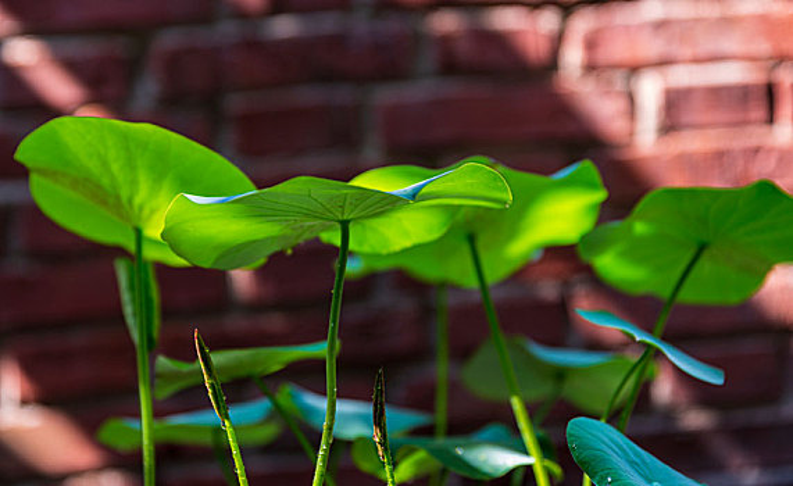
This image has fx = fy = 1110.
length (the red brick located at (281, 56)) = 0.207 metres
